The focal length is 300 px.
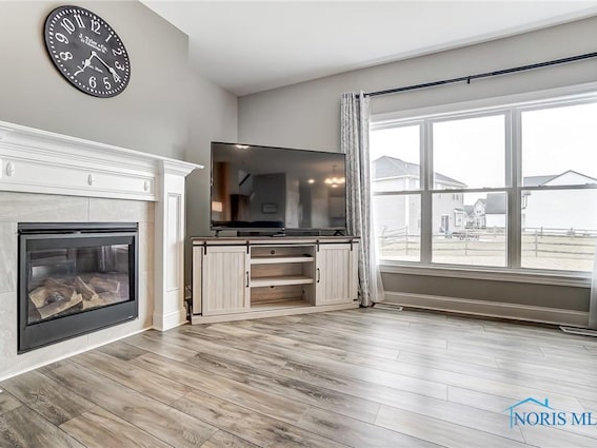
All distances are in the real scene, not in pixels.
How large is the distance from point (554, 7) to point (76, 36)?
373cm

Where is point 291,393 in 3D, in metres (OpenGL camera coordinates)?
(-0.04, -0.89, -1.56)

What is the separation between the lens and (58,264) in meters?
1.93

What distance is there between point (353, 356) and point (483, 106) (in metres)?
2.74

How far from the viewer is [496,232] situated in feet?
10.3

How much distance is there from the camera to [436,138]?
3.36 meters

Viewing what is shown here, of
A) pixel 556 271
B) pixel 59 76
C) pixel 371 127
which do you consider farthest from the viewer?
pixel 371 127

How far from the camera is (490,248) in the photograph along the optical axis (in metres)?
3.14

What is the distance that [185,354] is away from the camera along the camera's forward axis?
6.56 ft

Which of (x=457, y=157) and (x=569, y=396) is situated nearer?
(x=569, y=396)

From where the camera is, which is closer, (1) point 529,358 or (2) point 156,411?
(2) point 156,411

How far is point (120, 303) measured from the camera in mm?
2278

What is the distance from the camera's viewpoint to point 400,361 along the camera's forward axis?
1.99 metres

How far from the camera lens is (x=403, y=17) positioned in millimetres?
2680

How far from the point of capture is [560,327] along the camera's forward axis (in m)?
2.75

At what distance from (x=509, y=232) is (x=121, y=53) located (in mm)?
3843

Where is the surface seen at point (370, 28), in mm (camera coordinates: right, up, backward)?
(665, 1834, -2840)

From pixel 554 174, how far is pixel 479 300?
4.53ft

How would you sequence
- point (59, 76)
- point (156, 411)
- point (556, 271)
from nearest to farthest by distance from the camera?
point (156, 411) → point (59, 76) → point (556, 271)

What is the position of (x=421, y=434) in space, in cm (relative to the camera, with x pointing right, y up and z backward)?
(52, -89, -128)

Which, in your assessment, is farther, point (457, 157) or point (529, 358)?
point (457, 157)

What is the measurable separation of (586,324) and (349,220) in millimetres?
2275

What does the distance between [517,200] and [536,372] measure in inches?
69.2
